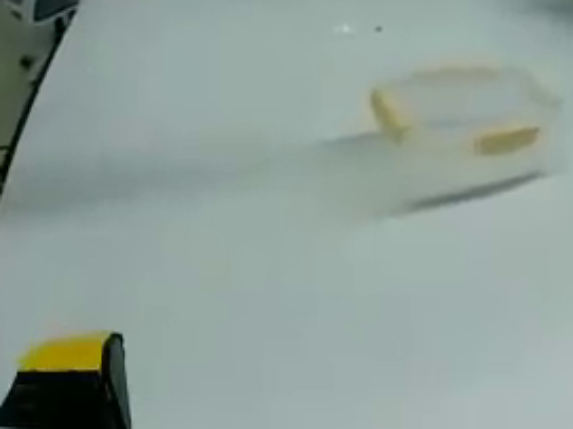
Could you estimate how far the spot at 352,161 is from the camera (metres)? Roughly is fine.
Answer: 0.42 m
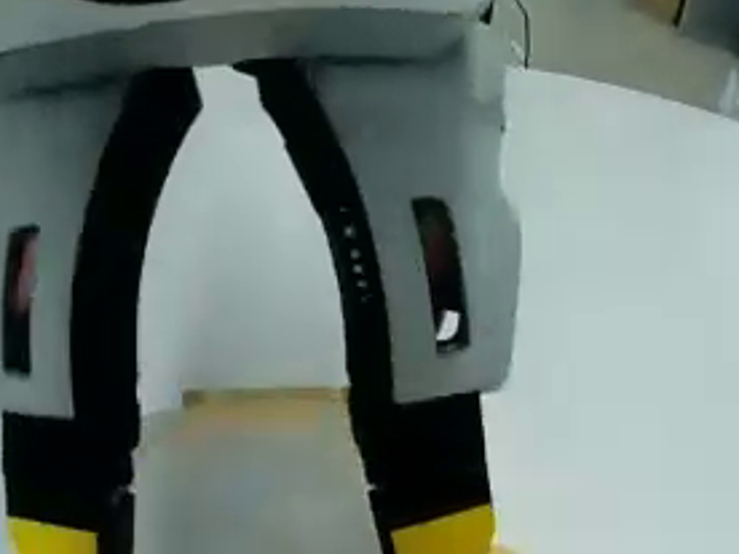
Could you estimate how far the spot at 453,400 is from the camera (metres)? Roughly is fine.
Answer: 0.10 m
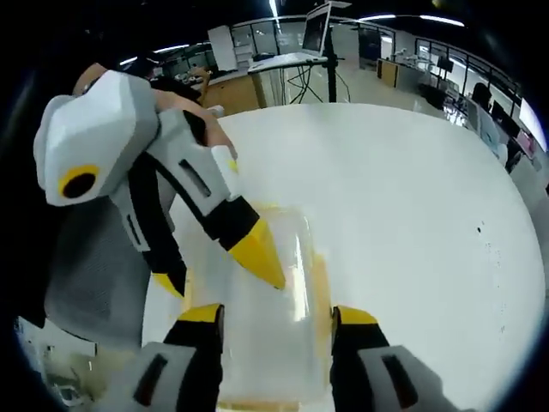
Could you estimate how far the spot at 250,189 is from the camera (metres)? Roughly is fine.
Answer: 0.30 m
